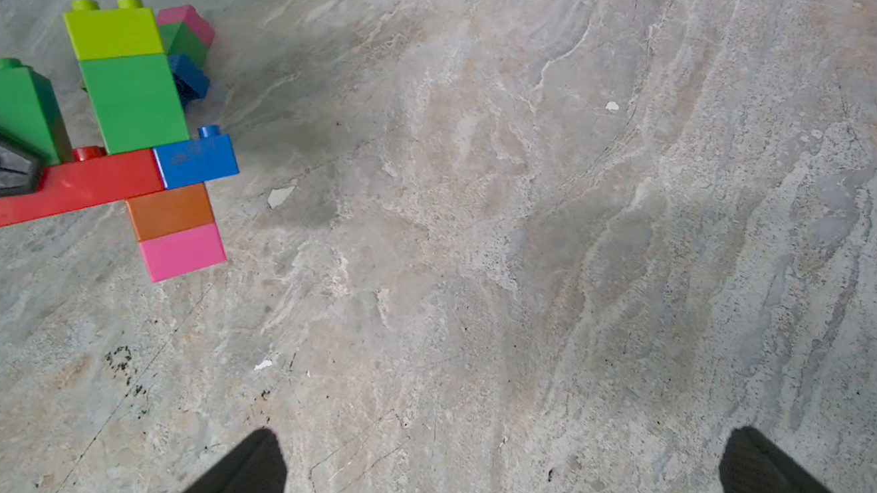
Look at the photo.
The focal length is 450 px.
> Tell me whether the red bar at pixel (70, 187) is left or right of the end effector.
Left
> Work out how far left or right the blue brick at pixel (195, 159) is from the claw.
Left: 144 millimetres
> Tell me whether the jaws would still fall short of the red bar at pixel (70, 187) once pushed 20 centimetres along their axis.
Nope
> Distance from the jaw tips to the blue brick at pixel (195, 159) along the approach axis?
About 135 millimetres
